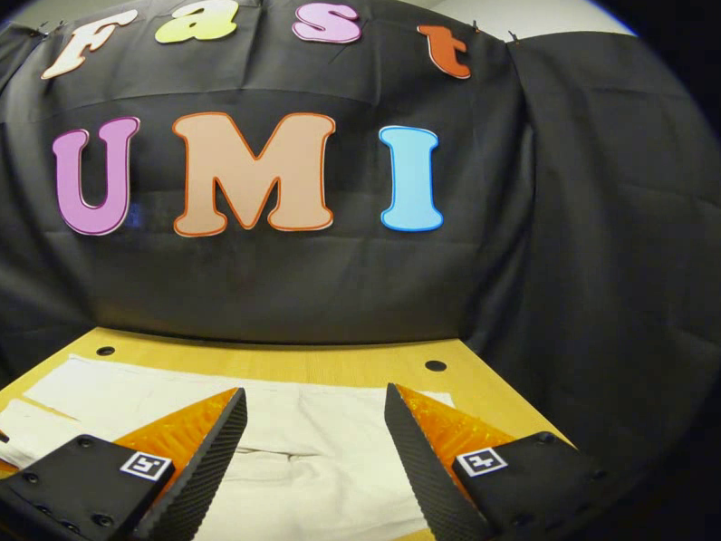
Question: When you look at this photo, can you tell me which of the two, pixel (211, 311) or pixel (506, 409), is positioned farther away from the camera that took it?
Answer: Looks like pixel (211, 311).

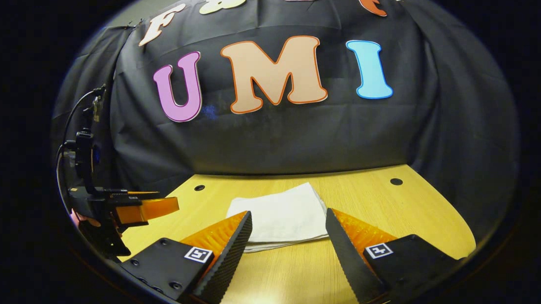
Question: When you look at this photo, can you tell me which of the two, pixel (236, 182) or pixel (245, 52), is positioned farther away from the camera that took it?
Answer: Looks like pixel (236, 182).

